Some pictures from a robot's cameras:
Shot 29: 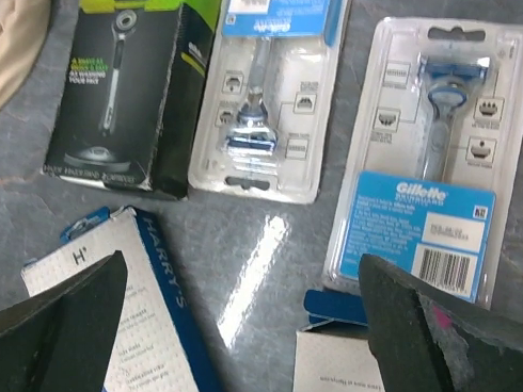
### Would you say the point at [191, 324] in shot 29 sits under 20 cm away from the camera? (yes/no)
no

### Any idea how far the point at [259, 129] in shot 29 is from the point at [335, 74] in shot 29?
6.9 cm

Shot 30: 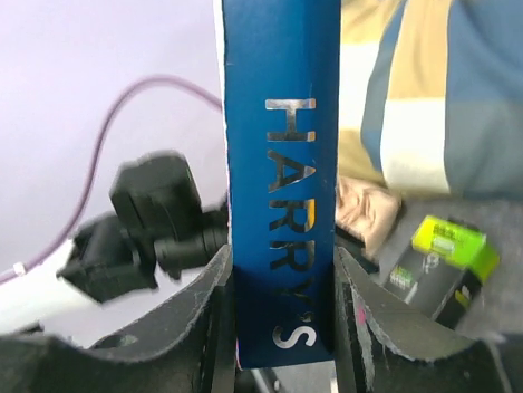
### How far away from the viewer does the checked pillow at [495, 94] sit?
51.6 cm

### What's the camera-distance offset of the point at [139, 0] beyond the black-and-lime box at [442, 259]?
14.3 cm

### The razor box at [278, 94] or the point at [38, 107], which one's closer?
the razor box at [278, 94]

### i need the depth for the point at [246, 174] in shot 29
31.7 cm

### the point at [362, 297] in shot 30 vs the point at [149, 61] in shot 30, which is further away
the point at [149, 61] in shot 30

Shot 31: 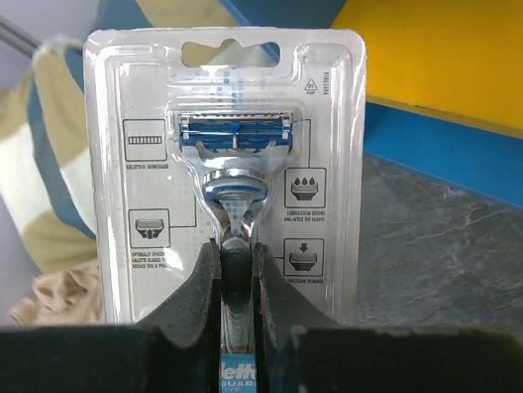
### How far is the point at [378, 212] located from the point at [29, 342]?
39.5 cm

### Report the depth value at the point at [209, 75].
14.1 cm

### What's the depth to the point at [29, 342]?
3.2 cm

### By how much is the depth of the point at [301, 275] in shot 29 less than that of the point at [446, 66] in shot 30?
28.1 cm

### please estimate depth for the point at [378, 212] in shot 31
40.2 cm

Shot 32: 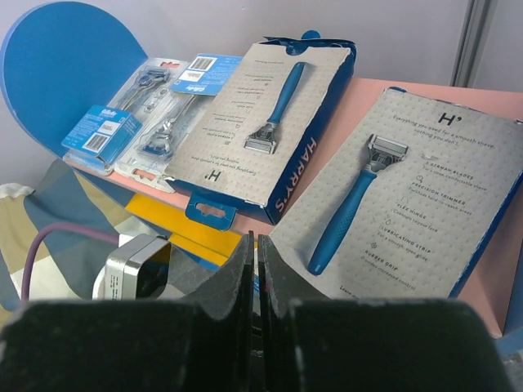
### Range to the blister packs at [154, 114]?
39.4 cm

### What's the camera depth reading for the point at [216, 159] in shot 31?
14.2 cm

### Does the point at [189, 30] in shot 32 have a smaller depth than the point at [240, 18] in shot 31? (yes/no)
no

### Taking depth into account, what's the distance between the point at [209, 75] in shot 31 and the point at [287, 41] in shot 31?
3.1 cm

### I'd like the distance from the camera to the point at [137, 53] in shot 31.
13.9 cm

